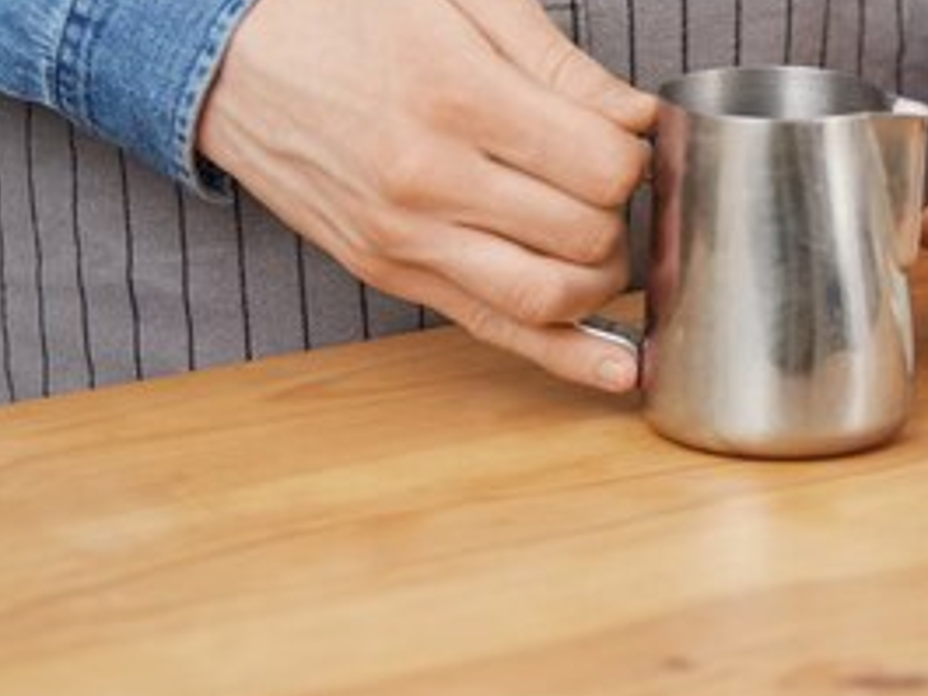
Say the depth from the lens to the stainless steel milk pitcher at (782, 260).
The picture puts the stainless steel milk pitcher at (782, 260) at a depth of 1.59 m.
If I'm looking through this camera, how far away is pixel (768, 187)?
From the lens, pixel (768, 187) is about 1.58 m away.
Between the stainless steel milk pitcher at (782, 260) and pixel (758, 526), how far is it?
The Euclidean distance from pixel (758, 526) to the stainless steel milk pitcher at (782, 260) measures 0.08 m.
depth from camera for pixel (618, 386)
Pixel (618, 386) lies at roughly 1.63 m from the camera.
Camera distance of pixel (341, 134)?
Pixel (341, 134) sits 1.64 m from the camera.
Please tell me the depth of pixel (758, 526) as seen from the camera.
In camera coordinates, pixel (758, 526) has a depth of 1.56 m.
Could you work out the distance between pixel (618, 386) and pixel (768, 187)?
The 3D distance between pixel (618, 386) and pixel (768, 187) comes to 0.09 m.
